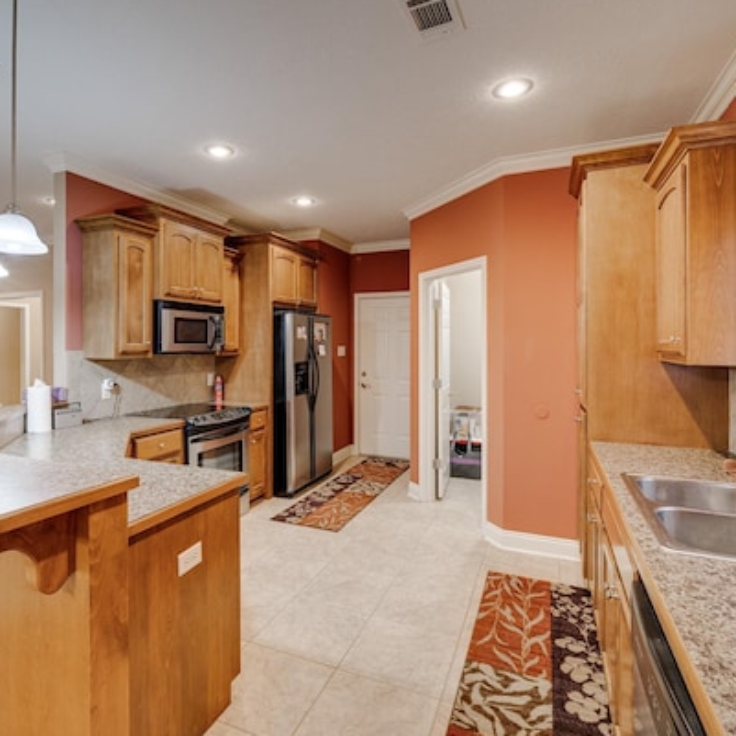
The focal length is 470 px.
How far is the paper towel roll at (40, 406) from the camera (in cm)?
280.9
